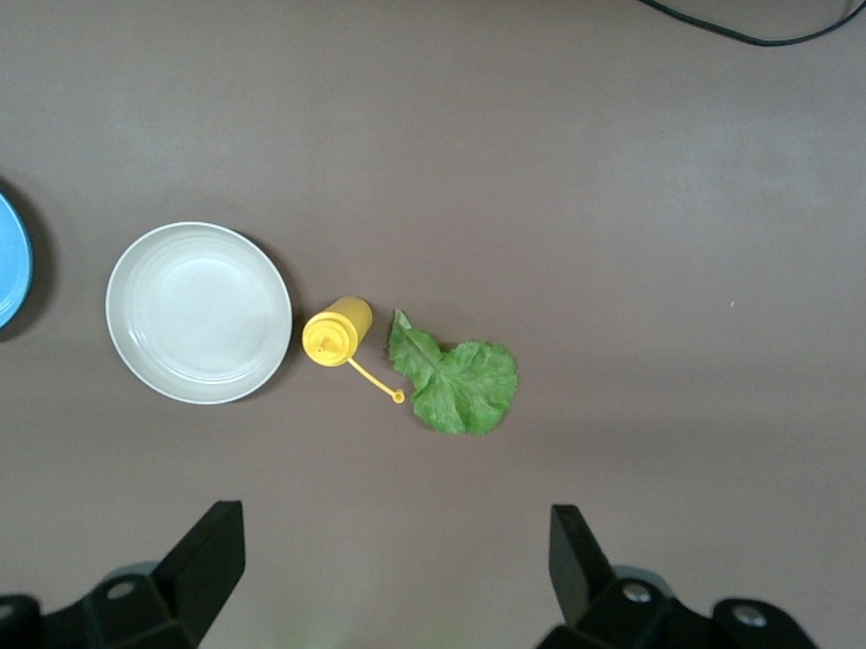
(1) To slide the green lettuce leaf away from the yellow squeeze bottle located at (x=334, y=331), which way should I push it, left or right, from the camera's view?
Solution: Right
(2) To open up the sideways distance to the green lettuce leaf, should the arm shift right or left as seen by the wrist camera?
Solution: Left
